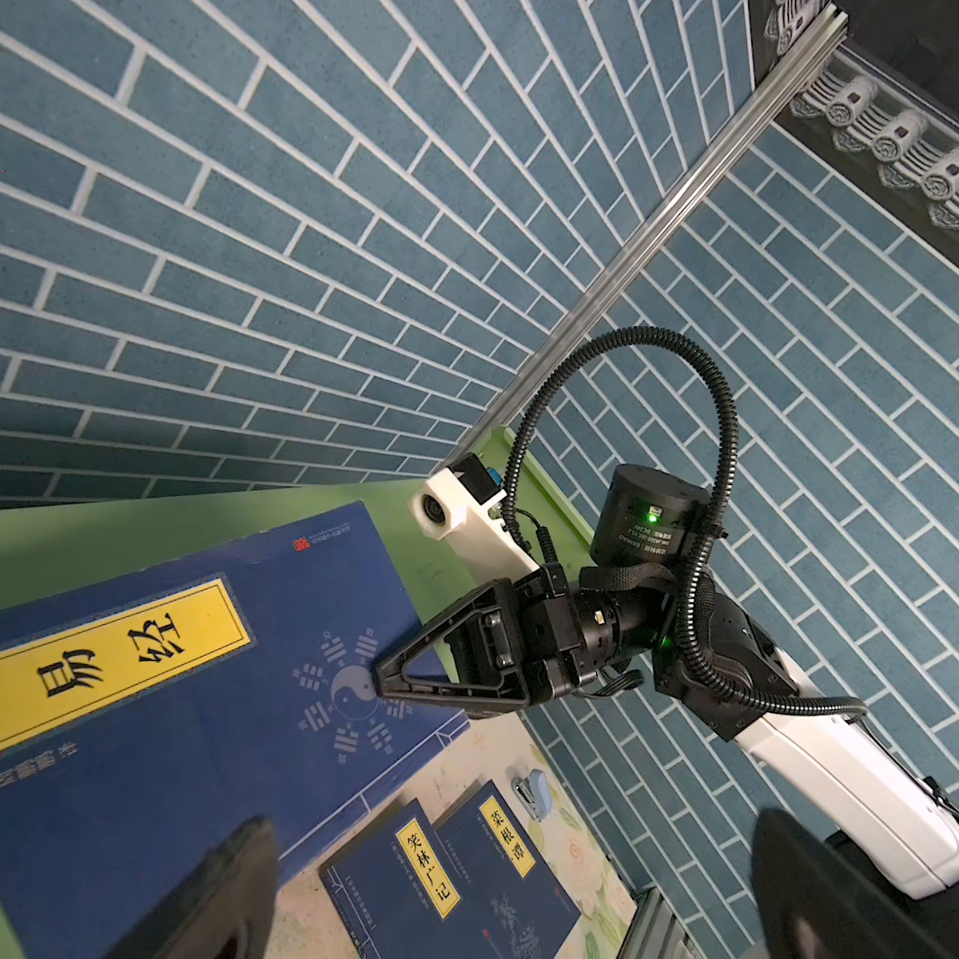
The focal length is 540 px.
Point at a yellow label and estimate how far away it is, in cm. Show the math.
Pixel: (13, 694)
Edges: (77, 627), (108, 704)
Size in pixels = √((108 − 77)² + (704 − 627)²) = 83 px
Actual size ≈ 2.9 cm
Distance = focal length × actual size / size in pixels = 540 × 2.9 / 83 = 18.9 cm
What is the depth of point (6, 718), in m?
0.18
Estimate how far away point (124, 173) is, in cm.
38.8
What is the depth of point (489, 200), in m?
0.60
